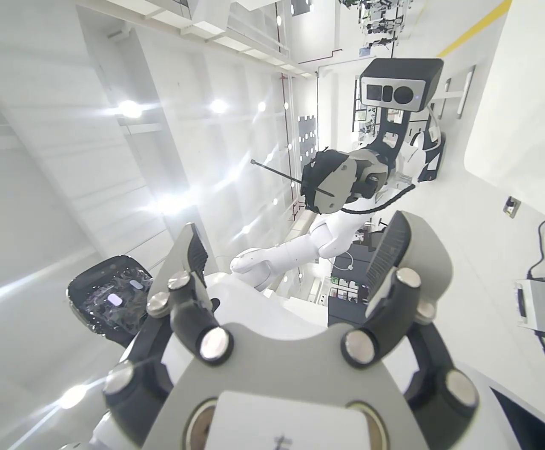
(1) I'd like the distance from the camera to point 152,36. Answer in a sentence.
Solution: It's about 3.82 m away.
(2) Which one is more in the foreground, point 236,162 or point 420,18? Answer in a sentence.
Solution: Point 420,18 is closer to the camera.
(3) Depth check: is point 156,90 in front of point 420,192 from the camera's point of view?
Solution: No
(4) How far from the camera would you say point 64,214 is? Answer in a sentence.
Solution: I'd say 3.12 m.
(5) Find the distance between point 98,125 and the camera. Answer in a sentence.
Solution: Its depth is about 3.33 m.
